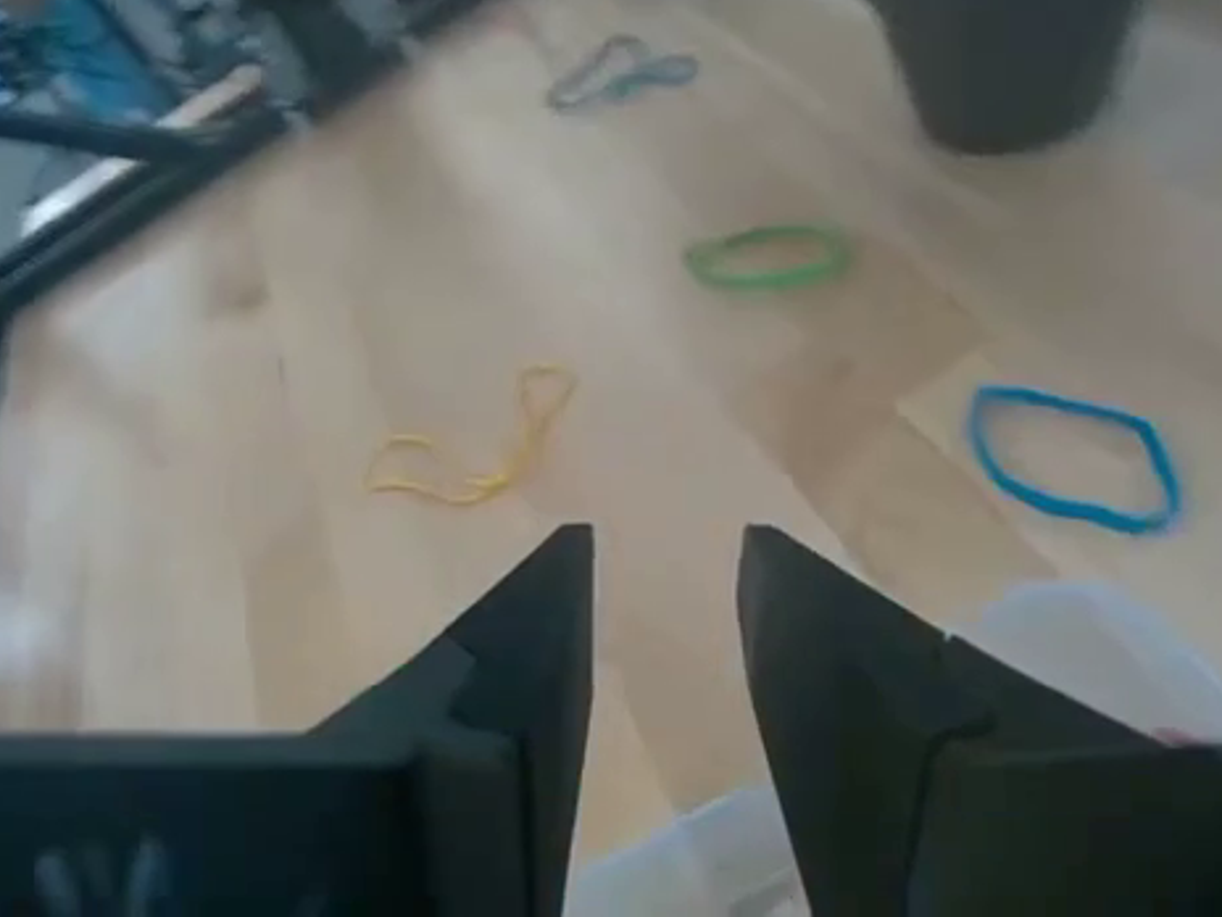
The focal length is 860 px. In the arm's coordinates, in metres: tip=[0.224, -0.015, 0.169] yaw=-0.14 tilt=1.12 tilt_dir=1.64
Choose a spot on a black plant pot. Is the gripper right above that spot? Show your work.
Black plant pot: pixel (1007, 35)
Spot straight below the gripper: (885, 906)
Gap right in the picture: about 0.117 m
Gap up in the picture: about 0.262 m
Picture right, in the arm's axes = (cos(yaw), sin(yaw)) = (cos(-0.14), sin(-0.14)) = (0.990, -0.140)
Picture up, in the arm's axes = (-sin(yaw), cos(yaw)) = (0.140, 0.990)
Move = gap right * picture right + gap up * picture up = 0.117 * (0.990, -0.140) + 0.262 * (0.140, 0.990) = (0.153, 0.243) m
New position = tip + move = (0.224, -0.015) + (0.153, 0.243) = (0.377, 0.228) m
Length of the move = sqrt(0.153^2 + 0.243^2) = 0.287 m
Lined up (within 0.02 m)? 0.287 >= 0.02, so no
